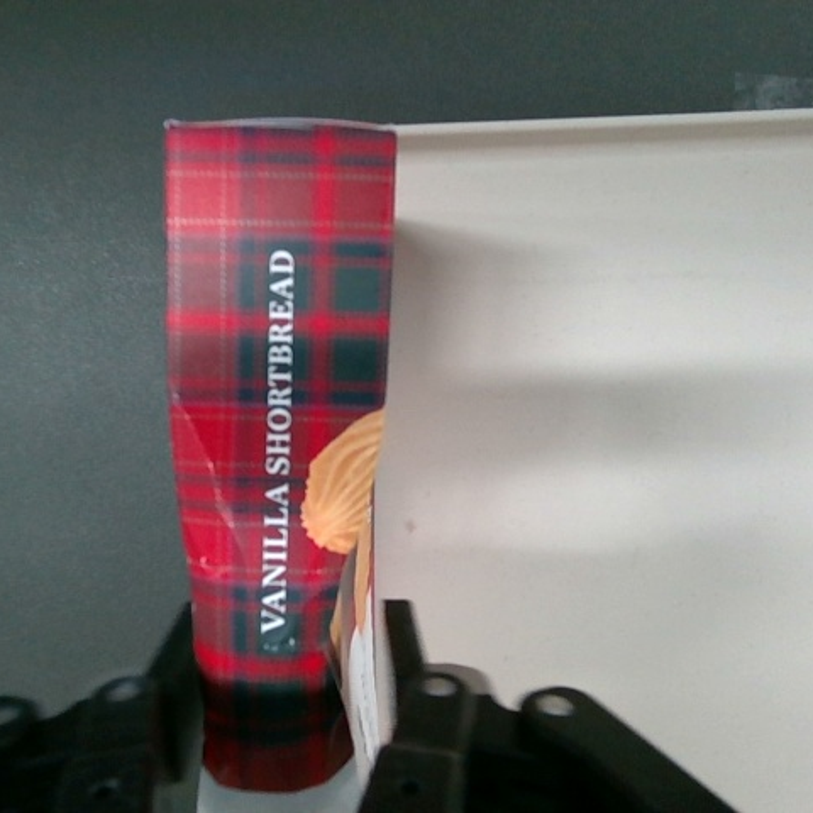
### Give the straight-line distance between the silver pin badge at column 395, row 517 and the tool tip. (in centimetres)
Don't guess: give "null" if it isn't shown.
null

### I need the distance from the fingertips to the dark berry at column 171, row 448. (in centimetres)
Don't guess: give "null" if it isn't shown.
null

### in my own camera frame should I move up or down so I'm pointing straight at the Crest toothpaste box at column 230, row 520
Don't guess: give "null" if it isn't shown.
null

### Is the tartan vanilla shortbread box at column 282, row 407 higher or lower than the gripper's aim point in the wrist camera, and by what distance, in centimetres? Don't guess: give "null" if it isn't shown.
6.1 cm up relative to the gripper axis.

